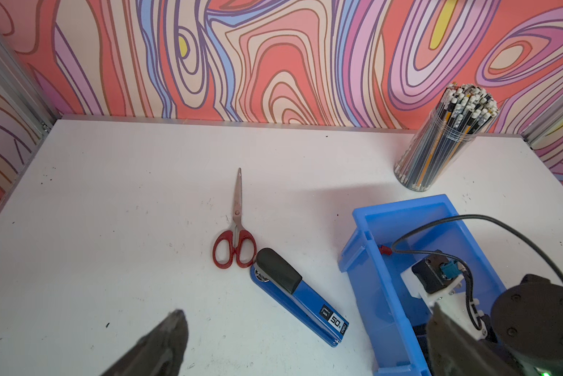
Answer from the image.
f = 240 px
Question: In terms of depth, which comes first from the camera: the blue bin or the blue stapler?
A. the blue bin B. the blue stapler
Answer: A.

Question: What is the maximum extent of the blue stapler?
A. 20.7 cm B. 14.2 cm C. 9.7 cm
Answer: B.

